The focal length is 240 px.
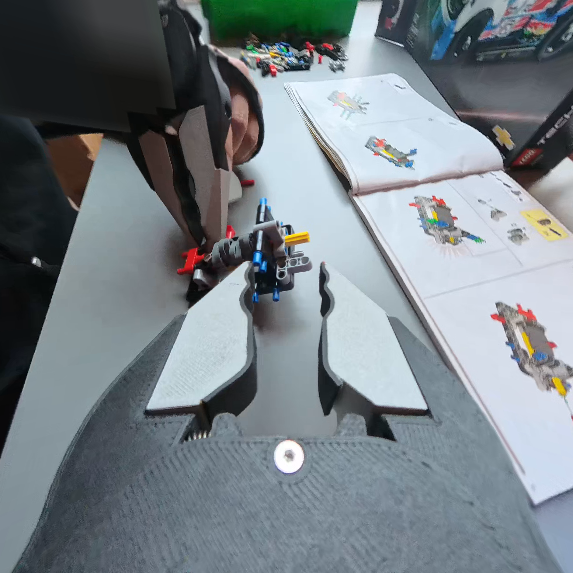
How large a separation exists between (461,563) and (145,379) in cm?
7.6

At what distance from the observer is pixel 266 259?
0.523 ft

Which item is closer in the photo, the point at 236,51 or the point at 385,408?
the point at 385,408

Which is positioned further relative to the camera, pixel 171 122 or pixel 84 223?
pixel 84 223

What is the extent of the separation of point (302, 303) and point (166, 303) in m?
0.11

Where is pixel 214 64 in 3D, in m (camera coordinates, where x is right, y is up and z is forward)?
(-0.047, 0.145, 0.163)

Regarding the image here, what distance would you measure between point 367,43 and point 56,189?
0.59m

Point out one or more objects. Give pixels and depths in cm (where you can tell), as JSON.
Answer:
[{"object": "loose red pin", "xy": [247, 182]}, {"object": "open instruction booklet", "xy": [438, 192], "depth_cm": 26.8}, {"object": "green bin", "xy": [280, 15], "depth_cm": 45.6}, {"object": "set box", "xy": [501, 43], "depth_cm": 29.2}]

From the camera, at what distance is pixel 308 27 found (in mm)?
476

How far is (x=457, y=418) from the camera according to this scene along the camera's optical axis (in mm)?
60

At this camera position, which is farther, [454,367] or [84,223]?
[84,223]

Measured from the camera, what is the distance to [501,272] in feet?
0.71

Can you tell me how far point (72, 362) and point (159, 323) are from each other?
0.06m

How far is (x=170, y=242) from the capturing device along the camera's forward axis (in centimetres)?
23.2

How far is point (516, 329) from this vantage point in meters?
0.19

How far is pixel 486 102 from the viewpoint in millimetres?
312

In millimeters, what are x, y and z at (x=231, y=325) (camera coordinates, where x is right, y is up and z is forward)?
(-20, -14, 89)

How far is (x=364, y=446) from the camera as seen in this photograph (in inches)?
2.01
